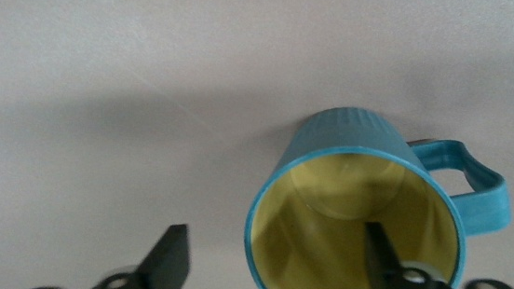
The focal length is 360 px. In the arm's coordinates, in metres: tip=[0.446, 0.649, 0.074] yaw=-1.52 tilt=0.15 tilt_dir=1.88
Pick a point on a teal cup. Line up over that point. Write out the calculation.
Teal cup: pixel (352, 189)
Going straight down, the gripper lands at: (276, 234)
Gap right in the image ≈ 0.034 m
Gap up in the image ≈ -0.001 m
Image right, in the arm's axes = (cos(yaw), sin(yaw)) = (cos(-1.52), sin(-1.52)) = (0.051, -0.999)
Image up, in the arm's axes = (-sin(yaw), cos(yaw)) = (0.999, 0.051)
Move = gap right × image right + gap up × image up = 0.034 × (0.051, -0.999) + (-0.001) × (0.999, 0.051) = (0.001, -0.034) m
New position = tip + move = (0.446, 0.649) + (0.001, -0.034) = (0.447, 0.615) m
Length of the move = √(0.001² + (-0.034)²) = 0.034 m
Lined up already (within 0.02 m)? 0.034 ≥ 0.02, so no
